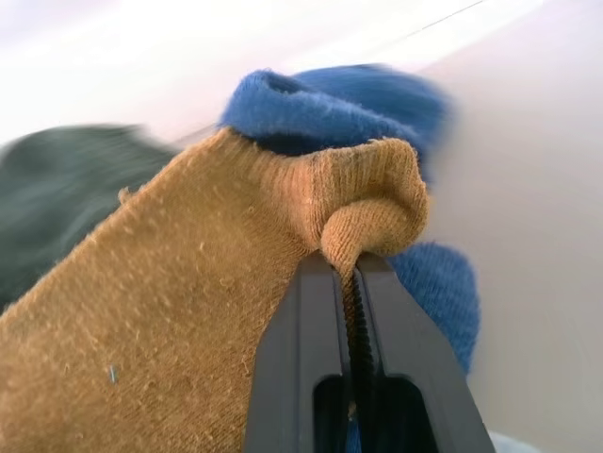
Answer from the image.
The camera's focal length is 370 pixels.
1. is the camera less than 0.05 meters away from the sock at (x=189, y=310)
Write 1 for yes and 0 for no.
0
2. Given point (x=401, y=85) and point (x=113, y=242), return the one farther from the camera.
point (x=401, y=85)
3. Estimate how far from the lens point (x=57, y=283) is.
0.089 meters
